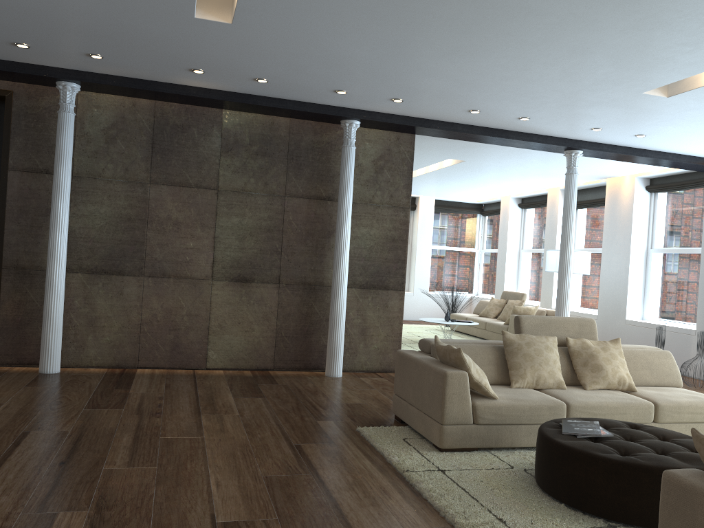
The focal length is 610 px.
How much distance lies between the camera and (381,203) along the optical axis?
23.9 ft

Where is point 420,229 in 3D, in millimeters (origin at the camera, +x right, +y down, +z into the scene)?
(1652, -822, 14721)

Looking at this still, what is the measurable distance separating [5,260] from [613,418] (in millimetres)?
5851

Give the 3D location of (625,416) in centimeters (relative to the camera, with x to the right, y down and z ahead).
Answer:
(208, 116, 463)

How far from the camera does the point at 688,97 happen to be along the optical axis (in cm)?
553

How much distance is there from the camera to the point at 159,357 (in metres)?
6.63

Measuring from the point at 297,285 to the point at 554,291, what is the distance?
6680mm

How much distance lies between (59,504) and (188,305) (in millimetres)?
3770

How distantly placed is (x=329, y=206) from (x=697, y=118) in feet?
13.0

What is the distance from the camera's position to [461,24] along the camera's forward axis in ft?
13.9

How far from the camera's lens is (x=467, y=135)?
720 centimetres

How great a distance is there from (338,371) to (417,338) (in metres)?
4.27

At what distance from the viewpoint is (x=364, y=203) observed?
7244mm

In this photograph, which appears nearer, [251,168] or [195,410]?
[195,410]

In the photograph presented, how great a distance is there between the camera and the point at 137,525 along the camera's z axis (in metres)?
2.86

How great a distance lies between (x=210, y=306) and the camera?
6774 mm

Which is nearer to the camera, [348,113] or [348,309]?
[348,113]

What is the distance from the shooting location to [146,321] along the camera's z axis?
21.6ft

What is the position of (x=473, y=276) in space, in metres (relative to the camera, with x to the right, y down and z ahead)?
(3.08, 0.31, 15.49)

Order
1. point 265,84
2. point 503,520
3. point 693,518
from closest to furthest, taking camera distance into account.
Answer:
point 693,518 < point 503,520 < point 265,84

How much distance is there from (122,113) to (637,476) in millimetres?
5804

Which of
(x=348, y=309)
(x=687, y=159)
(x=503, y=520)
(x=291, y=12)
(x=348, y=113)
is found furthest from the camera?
(x=687, y=159)
